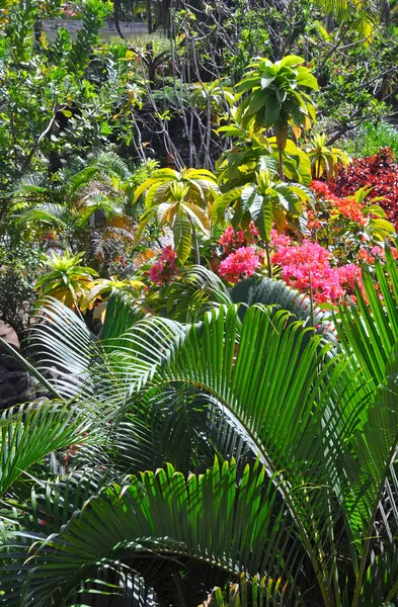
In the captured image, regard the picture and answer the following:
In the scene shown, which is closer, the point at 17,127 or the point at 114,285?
the point at 114,285

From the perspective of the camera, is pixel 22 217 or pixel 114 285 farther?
pixel 22 217

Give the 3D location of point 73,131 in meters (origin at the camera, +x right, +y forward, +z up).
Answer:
(-1.36, 8.09, 1.87)

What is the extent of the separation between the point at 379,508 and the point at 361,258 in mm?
2714

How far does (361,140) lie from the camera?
1373cm

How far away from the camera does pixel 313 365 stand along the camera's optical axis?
2.43m

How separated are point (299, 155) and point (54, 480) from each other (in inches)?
146

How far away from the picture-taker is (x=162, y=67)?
727 inches

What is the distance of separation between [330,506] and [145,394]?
31.0 inches

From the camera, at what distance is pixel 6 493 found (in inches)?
106

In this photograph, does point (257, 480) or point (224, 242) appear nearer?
point (257, 480)

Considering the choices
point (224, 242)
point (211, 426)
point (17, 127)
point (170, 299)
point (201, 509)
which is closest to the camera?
point (201, 509)

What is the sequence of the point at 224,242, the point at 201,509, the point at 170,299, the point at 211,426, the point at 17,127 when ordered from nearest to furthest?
the point at 201,509
the point at 211,426
the point at 170,299
the point at 224,242
the point at 17,127

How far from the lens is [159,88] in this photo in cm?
1922

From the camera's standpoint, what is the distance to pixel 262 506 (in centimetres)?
224

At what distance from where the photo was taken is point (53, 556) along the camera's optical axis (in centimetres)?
203

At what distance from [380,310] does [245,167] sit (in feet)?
11.0

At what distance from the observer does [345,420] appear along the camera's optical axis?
2424 mm

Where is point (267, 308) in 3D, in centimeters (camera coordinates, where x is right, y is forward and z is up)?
(24, 257, -2)

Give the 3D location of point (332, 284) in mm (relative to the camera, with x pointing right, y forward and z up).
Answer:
(668, 3732, 94)

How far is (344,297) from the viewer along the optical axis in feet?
8.63

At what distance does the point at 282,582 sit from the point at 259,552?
0.85ft

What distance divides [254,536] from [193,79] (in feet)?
49.2
